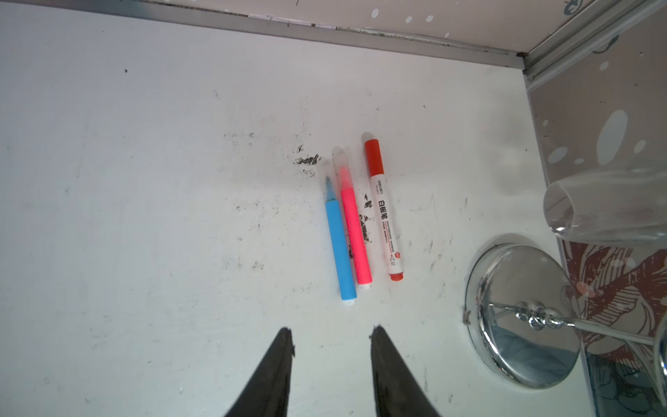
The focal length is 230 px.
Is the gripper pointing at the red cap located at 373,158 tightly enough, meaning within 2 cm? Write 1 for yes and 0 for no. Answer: 0
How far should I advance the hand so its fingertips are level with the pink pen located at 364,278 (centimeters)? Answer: 11.4
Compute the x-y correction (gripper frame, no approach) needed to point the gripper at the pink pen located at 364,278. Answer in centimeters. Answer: right: 3.4, down: 7.8
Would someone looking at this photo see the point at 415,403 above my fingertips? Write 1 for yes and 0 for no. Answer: 0
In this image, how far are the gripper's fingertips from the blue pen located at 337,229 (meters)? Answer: 0.145
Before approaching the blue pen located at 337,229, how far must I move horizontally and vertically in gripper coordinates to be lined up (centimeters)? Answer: right: 0.7, down: 4.0
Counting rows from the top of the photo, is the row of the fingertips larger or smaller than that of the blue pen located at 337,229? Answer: larger
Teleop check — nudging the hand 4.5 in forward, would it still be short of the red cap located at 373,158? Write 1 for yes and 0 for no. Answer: 1
